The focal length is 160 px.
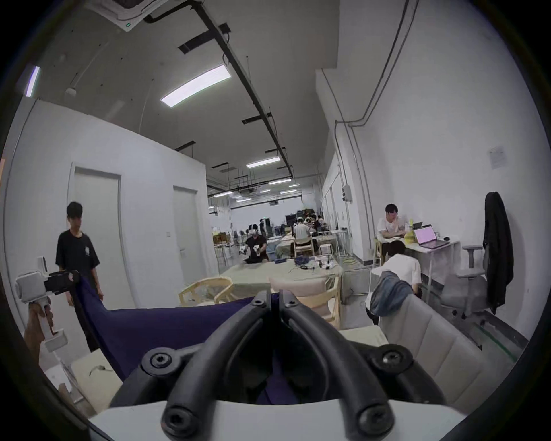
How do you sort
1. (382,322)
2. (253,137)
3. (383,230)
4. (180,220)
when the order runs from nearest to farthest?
(382,322) < (383,230) < (180,220) < (253,137)

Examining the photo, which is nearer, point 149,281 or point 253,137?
point 149,281

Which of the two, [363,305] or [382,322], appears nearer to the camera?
[382,322]

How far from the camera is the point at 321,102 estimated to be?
4044 mm

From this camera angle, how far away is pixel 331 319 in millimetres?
1081

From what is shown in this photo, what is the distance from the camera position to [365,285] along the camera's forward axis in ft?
7.454

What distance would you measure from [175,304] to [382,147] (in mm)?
4898

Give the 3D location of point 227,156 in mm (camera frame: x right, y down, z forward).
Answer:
(-2552, -3455, 8003)

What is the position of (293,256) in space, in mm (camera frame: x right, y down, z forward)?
(571, 1152, 5176)

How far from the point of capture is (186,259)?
295.3 centimetres

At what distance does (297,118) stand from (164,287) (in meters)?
6.906

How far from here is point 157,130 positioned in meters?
4.409

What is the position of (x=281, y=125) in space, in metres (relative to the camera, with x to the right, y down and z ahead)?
(0.247, -4.010, 6.114)

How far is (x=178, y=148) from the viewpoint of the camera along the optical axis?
19.986ft

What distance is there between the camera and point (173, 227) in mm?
2713

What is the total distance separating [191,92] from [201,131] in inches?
170.20

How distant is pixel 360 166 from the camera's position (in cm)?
315.6

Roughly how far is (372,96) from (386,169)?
1505 millimetres

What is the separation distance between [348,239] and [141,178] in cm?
501.5

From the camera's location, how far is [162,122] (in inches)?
161.20

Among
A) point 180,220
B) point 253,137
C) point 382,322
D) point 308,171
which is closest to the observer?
point 382,322

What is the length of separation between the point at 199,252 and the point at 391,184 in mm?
4275
